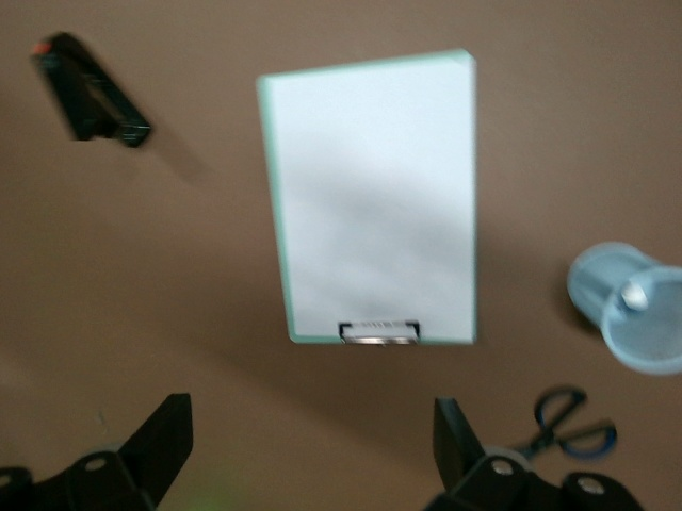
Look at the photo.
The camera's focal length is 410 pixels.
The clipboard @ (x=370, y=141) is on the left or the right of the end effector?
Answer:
I'm going with right.
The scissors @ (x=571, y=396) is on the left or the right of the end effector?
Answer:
I'm going with right.
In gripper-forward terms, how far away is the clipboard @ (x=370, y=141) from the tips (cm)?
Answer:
About 29.4 cm, forward only.
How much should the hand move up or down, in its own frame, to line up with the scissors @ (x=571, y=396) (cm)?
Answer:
The gripper should go 13.4 cm down.
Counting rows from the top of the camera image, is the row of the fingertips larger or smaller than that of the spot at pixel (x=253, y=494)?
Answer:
The row number is smaller for the fingertips.
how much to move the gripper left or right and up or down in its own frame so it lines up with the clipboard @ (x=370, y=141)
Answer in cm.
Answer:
You'd move 4.2 cm right and 15.1 cm up.
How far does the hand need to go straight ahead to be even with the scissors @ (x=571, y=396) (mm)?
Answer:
287 mm.
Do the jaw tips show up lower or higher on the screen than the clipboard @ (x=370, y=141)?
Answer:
The jaw tips are lower in the photo.
